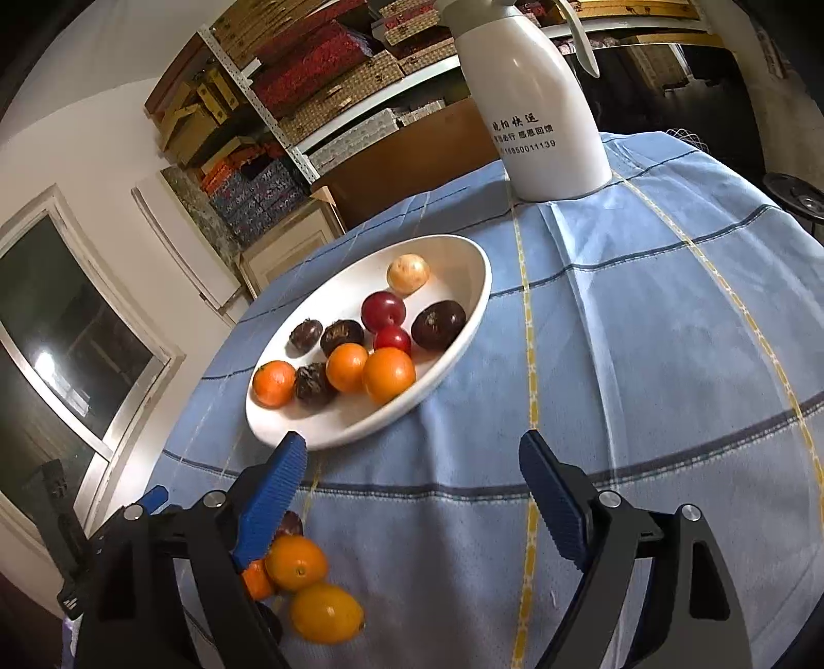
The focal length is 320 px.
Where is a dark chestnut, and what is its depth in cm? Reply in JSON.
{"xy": [442, 321], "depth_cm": 22.0}
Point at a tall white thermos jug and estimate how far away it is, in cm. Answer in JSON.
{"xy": [530, 101], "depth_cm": 24.4}
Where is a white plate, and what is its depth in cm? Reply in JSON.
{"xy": [459, 263], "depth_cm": 28.2}
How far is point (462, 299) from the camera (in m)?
0.258
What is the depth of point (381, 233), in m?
0.545
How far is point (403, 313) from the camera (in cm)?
26.8
